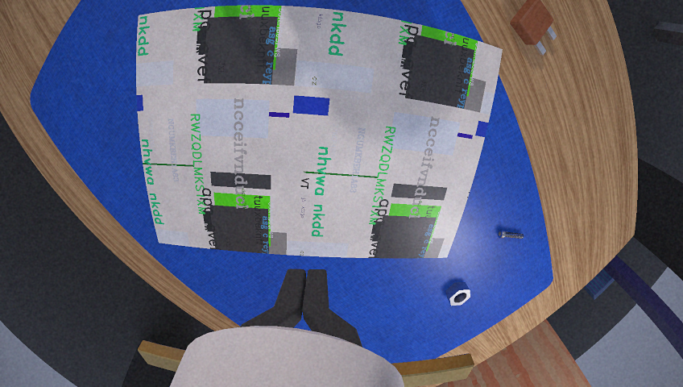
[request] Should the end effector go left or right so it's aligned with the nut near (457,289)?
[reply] Right.
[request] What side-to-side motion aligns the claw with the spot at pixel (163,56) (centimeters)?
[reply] 11.9 cm to the left.
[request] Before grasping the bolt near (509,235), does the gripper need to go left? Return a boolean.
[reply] False
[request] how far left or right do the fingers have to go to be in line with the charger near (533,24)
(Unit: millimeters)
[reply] 175 mm to the right.
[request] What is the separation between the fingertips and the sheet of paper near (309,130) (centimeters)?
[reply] 11.8 cm.
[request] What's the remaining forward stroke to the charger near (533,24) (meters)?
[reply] 0.104 m.
